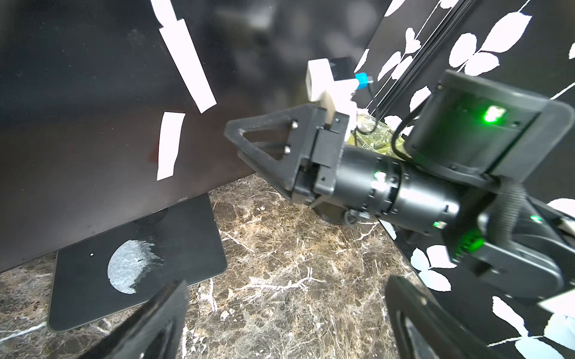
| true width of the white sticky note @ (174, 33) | 0.019 meters. |
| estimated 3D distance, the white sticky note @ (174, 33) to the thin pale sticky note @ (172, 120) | 0.073 meters. |
